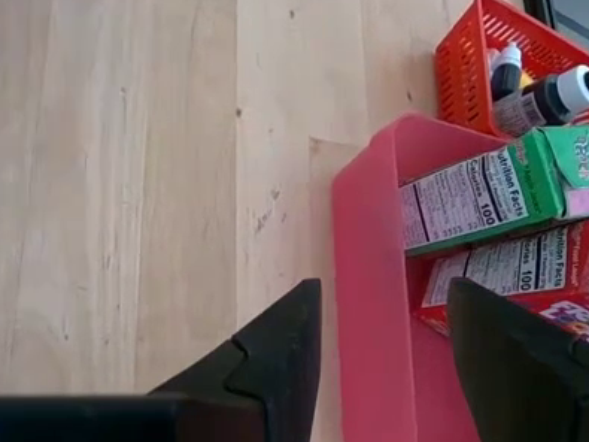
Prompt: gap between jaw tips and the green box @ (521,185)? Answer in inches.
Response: 5.2 inches

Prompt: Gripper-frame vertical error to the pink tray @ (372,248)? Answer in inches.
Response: 1.8 inches down

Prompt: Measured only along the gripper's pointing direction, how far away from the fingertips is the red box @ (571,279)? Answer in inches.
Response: 3.8 inches

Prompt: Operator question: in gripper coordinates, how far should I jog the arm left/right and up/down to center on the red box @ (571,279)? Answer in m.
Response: 0.095 metres to the right, 0.048 metres down

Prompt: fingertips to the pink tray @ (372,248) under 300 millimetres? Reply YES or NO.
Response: YES

